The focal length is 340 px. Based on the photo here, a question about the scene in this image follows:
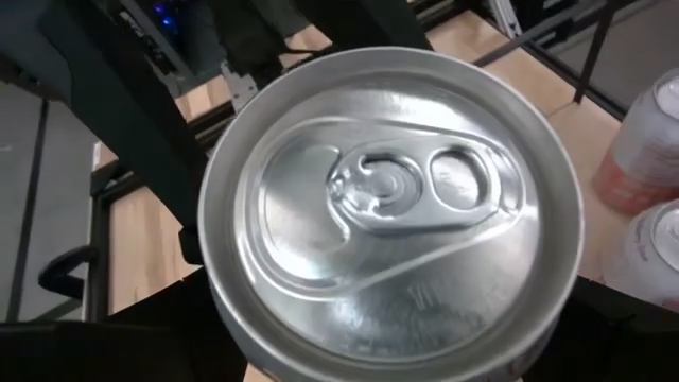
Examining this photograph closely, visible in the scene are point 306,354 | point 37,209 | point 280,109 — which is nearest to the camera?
point 306,354

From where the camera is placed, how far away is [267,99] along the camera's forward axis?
79mm

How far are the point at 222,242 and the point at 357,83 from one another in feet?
0.157

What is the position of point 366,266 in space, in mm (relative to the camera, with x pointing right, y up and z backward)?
(5, -14, -66)

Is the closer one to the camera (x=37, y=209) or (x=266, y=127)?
(x=266, y=127)

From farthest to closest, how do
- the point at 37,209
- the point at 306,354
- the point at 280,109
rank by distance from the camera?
the point at 37,209
the point at 280,109
the point at 306,354

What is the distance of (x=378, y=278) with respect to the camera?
0.213 feet

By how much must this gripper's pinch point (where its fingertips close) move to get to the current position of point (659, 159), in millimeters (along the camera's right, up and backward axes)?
(231, 46, -149)

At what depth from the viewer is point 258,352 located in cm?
5.9

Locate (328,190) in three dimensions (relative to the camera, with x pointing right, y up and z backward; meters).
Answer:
(-0.003, 0.001, -0.070)

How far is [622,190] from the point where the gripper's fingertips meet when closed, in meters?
0.319

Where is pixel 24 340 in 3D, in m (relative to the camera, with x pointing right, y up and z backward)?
(-0.033, -0.015, -0.035)

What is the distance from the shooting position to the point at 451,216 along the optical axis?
0.217ft

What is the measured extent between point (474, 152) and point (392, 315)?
0.037m

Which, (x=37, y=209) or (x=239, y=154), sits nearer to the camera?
(x=239, y=154)

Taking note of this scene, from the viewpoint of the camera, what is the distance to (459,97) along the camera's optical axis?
0.079 metres

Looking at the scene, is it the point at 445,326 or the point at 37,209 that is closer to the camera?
the point at 445,326

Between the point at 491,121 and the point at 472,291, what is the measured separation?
37 mm

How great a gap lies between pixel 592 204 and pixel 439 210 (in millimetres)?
374

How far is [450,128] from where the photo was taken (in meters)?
0.074

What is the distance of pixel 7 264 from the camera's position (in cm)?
188.6

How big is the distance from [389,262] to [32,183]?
3.004 m

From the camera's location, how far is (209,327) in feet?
0.219

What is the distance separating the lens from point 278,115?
0.264 ft

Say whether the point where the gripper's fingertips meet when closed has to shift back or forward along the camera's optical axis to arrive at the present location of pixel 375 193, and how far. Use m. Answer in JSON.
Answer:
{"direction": "back", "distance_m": 0.042}

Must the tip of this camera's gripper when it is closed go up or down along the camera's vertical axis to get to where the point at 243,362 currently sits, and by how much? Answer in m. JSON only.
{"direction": "down", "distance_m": 0.021}

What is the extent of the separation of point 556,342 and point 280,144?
0.072 meters
